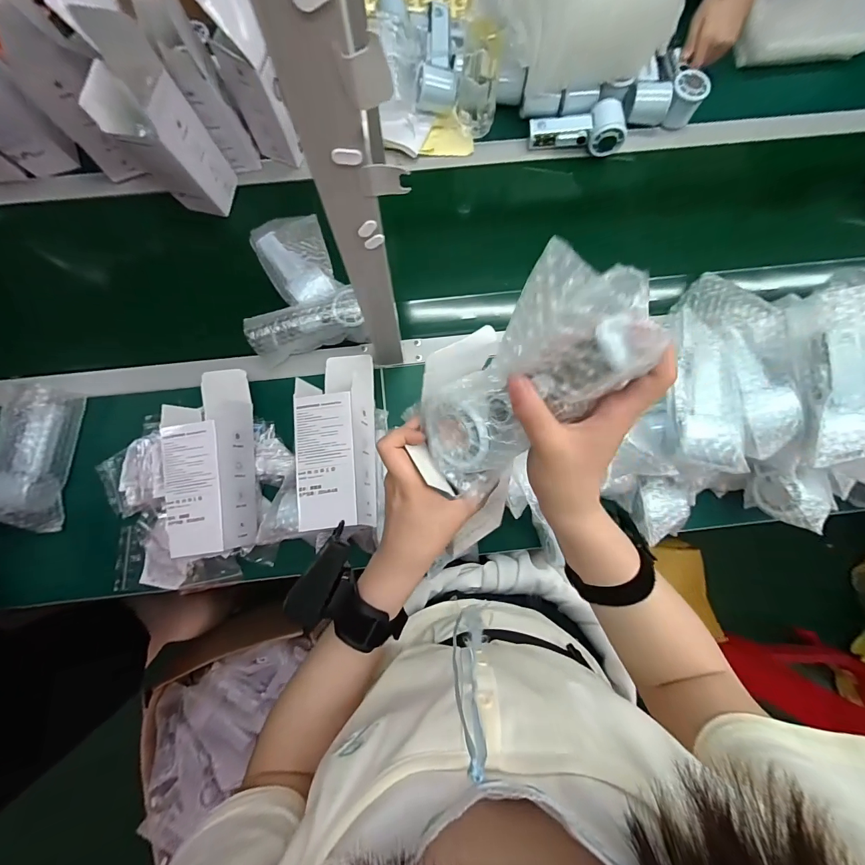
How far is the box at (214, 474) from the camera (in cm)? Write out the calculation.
Edge pixels: (204, 373), (215, 555)
Real size ~ 24.1 cm
Apparent size = sqrt((215 - 204)**2 + (555 - 373)**2) = 182 px
Focal length ~ 390 px
Distance from the camera = focal length * real size / apparent size = 390 * 24.1 / 182 = 51.6 cm
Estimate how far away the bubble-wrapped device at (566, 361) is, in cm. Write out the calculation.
Edge pixels: (635, 267), (457, 493)
Real size ~ 18.6 cm
Apparent size = sqrt((635 - 457)**2 + (493 - 267)**2) = 288 px
Distance from the camera = focal length * real size / apparent size = 390 * 18.6 / 288 = 25.2 cm
